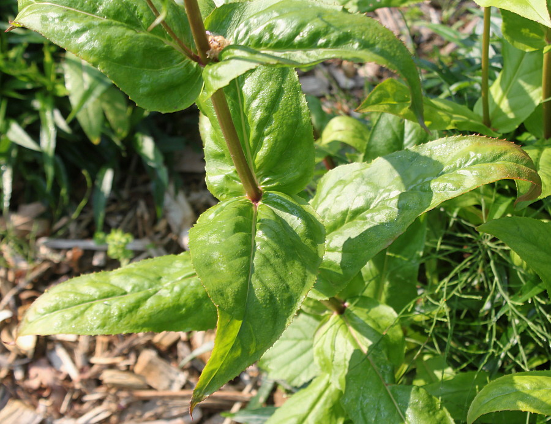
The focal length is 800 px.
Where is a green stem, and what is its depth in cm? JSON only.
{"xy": [485, 67], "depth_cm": 45.8}
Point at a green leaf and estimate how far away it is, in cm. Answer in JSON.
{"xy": [403, 196], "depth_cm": 40.2}
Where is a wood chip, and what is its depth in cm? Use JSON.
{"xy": [159, 372], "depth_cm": 63.2}
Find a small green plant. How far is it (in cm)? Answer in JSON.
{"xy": [116, 244], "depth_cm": 66.6}
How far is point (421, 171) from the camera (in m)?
0.403
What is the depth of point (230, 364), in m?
0.346
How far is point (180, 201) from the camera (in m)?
0.716
